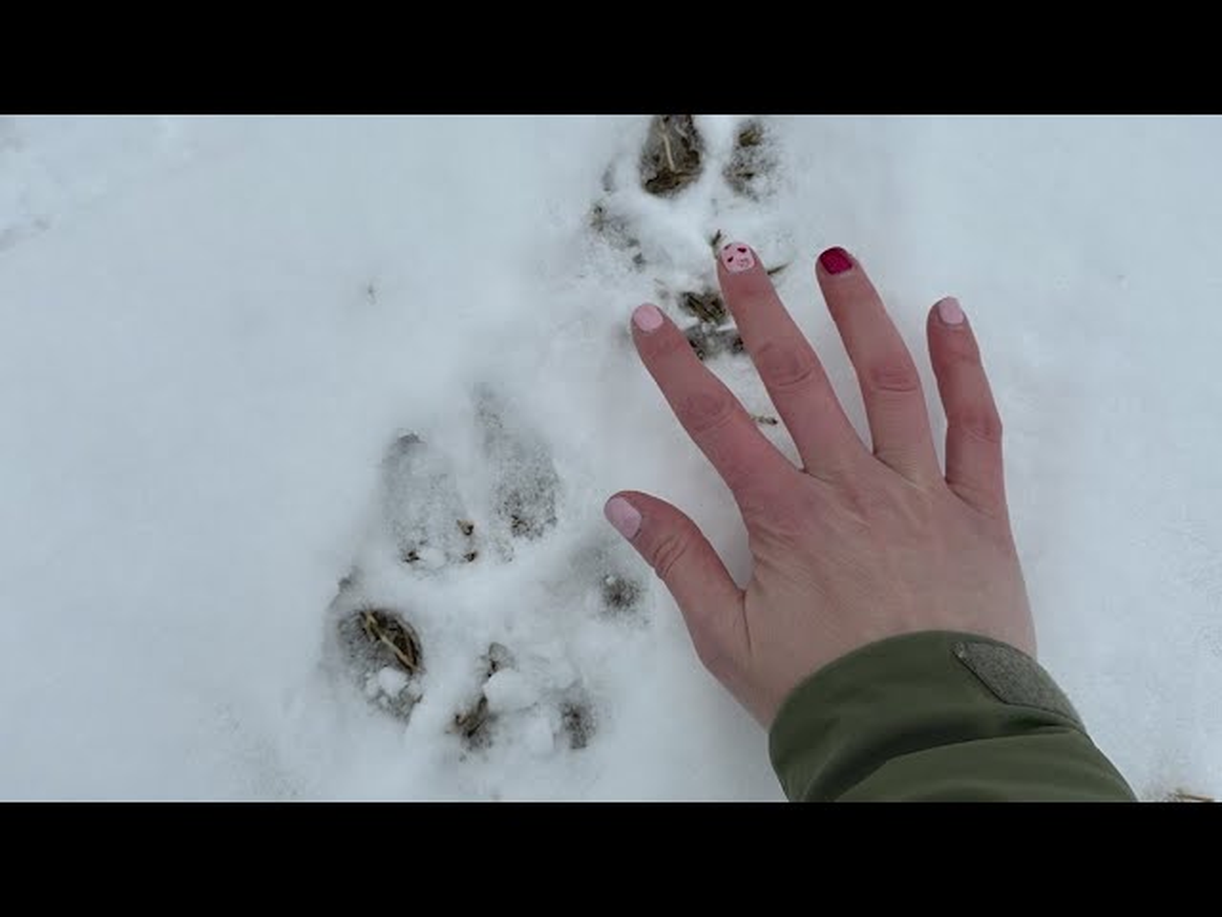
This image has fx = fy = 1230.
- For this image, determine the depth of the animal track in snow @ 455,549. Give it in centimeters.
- 47.2 cm
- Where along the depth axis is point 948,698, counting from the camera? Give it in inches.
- 15.9 in
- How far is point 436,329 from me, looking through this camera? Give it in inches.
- 18.7 in
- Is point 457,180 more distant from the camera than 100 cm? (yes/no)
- no
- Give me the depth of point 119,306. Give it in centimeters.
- 47.5 cm
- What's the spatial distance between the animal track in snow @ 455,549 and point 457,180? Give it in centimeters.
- 14.4 cm
